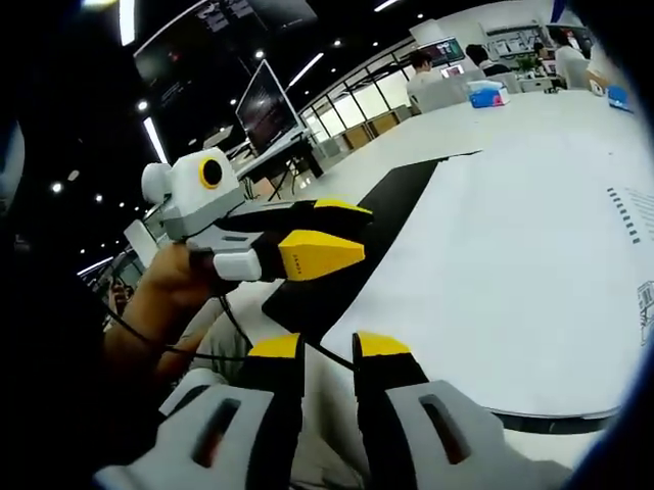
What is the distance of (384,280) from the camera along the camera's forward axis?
0.15 m

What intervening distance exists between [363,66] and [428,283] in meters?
6.10

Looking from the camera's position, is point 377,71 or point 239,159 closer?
point 377,71

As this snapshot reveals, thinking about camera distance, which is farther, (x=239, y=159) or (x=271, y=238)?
(x=239, y=159)

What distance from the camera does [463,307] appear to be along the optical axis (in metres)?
0.10

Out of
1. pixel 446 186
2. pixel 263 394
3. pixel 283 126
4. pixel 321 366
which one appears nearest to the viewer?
pixel 263 394

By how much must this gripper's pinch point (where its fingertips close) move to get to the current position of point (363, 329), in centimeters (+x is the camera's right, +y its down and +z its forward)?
(1.1, -0.1, -0.3)

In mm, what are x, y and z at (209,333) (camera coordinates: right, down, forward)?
(-394, 305, 596)

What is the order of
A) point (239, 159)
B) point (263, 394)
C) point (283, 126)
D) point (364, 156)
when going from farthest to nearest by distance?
point (239, 159)
point (364, 156)
point (283, 126)
point (263, 394)

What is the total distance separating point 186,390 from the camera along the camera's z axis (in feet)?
0.82

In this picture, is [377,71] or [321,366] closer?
[321,366]

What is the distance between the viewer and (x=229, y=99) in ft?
11.34

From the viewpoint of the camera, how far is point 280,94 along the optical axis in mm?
449

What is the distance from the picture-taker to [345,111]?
498.1 centimetres

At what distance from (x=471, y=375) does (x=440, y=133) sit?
527 mm

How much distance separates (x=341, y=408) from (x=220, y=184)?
0.19 m

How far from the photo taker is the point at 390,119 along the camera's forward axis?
4.77 metres

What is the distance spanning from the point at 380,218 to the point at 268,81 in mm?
506

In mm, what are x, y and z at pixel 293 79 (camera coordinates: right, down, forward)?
(-777, -3729, 3831)

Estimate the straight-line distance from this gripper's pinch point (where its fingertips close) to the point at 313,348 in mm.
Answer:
28

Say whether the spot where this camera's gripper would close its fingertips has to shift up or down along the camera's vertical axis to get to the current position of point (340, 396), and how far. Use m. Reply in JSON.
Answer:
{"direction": "down", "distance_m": 0.028}

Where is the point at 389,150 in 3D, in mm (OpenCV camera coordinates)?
(162, -240, 511)

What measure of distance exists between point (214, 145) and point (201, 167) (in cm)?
606.2

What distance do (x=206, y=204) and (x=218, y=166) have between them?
0.04 m

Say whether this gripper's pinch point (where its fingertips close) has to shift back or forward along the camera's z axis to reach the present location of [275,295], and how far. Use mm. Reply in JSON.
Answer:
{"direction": "forward", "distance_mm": 92}

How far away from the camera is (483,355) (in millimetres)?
68

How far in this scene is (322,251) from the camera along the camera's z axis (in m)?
0.12
